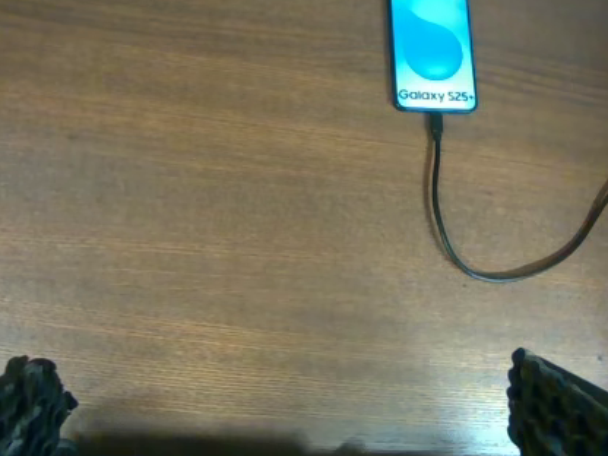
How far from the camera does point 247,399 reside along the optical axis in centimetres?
36.0

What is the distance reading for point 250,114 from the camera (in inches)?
15.47

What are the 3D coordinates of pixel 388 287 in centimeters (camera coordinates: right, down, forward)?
(6.8, 4.8, 39.2)

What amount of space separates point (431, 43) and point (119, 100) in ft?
0.904

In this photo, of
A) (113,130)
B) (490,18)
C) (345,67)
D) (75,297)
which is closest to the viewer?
(75,297)

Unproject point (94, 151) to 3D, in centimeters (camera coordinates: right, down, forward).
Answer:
(-16.5, -6.0, 36.7)

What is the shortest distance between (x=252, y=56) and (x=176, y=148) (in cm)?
10.4

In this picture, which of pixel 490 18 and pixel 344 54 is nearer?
pixel 344 54

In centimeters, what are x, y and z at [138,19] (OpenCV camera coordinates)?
(-13.9, -17.5, 38.9)

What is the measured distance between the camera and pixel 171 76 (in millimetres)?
386

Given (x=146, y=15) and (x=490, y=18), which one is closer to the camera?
(x=146, y=15)

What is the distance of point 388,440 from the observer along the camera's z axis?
373mm

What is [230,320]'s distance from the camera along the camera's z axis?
36.6 cm

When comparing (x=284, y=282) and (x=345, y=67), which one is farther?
(x=345, y=67)

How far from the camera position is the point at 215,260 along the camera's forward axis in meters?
0.371

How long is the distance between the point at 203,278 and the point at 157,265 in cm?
3.7

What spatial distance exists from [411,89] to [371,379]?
0.246 meters

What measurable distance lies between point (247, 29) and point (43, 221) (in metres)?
0.229

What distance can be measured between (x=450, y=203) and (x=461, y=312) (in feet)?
0.301

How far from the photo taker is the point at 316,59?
16.17 inches

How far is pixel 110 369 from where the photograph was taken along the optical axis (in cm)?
34.6

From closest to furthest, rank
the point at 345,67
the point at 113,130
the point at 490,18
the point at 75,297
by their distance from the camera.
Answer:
the point at 75,297
the point at 113,130
the point at 345,67
the point at 490,18

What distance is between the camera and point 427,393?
38.4 cm
